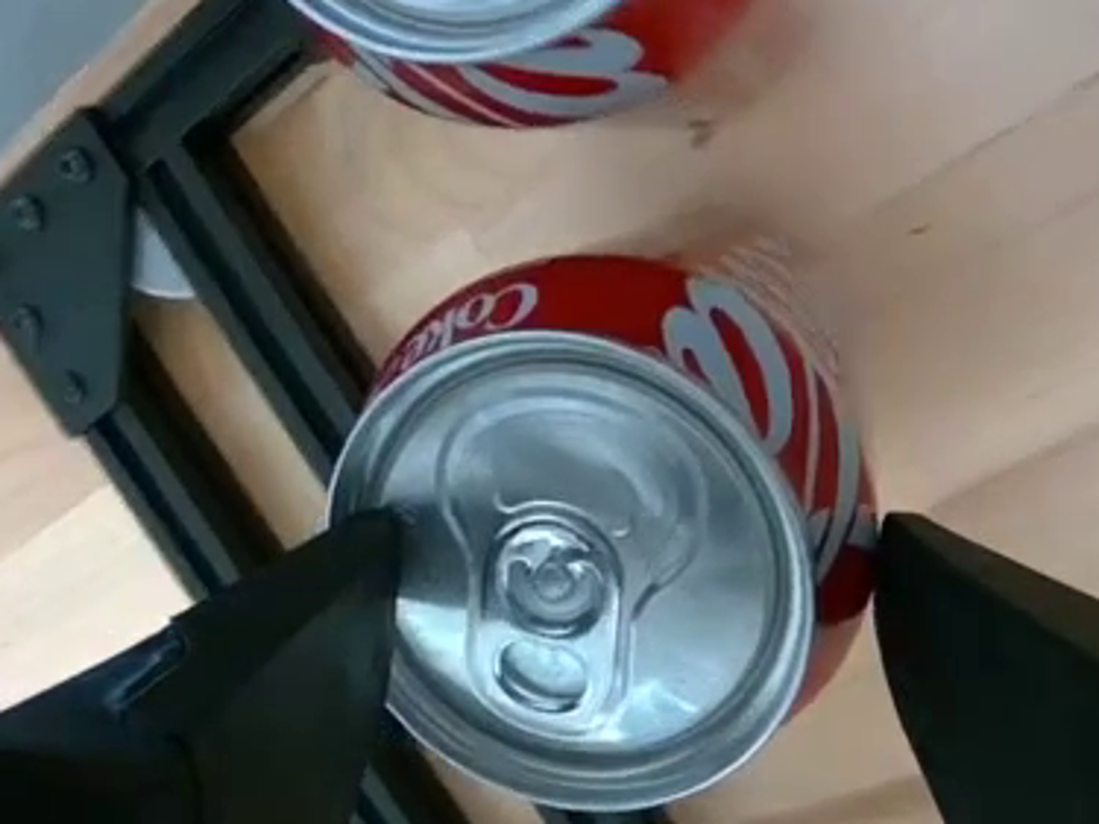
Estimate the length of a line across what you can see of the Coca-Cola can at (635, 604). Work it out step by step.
True size ≈ 6.3 cm
Endpoints: (524, 264), (697, 791)
Apparent size = √((697 − 524)² + (791 − 264)²) = 555 px
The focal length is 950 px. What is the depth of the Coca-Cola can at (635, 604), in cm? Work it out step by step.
Depth = focal length × true size / apparent size = 950 × 6.3 / 555 = 10.8 cm
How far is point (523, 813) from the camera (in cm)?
26.3
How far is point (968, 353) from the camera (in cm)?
20.2
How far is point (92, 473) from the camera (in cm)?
28.1
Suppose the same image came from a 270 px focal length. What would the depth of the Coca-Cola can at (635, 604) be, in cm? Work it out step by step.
Depth = focal length × true size / apparent size = 270 × 6.3 / 555 = 3.1 cm
